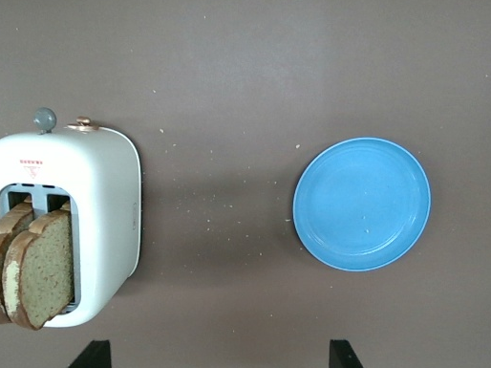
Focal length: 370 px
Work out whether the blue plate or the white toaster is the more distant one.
blue plate
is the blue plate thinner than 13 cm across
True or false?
False
